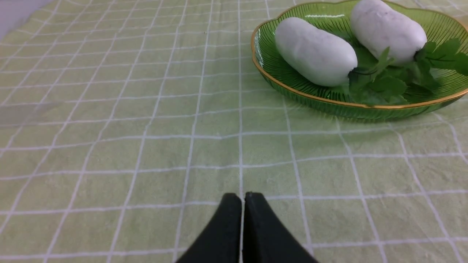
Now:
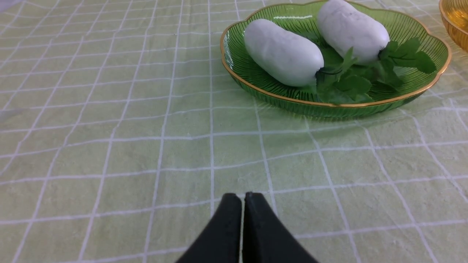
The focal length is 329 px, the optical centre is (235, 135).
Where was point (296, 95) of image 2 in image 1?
[327, 95]
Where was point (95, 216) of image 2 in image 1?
[126, 209]
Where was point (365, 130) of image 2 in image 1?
[398, 136]
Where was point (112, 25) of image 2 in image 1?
[143, 22]
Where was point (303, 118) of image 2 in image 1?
[334, 119]
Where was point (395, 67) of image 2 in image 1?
[431, 69]
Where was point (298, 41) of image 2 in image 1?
[331, 40]
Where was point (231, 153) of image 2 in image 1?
[260, 152]
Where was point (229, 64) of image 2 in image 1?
[260, 62]
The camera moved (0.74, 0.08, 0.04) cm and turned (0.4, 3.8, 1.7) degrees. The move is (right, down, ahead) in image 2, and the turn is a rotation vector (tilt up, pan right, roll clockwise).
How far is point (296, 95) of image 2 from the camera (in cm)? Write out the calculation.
In image 1: (327, 95)
Lens distortion: small
Corrected for the turn = (327, 95) rotated by (-0.4, -3.8, -1.7) degrees = (303, 96)
Disparity in x = 303 − 296 = 7 px, too small to triangulate
Estimated depth ≈ 36.7 cm
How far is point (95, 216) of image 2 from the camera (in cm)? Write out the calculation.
In image 1: (126, 209)
Lens distortion: small
Corrected for the turn = (126, 209) rotated by (-0.4, -3.8, -1.7) degrees = (103, 217)
Disparity in x = 103 − 95 = 8 px, too small to triangulate
Estimated depth ≈ 26.1 cm
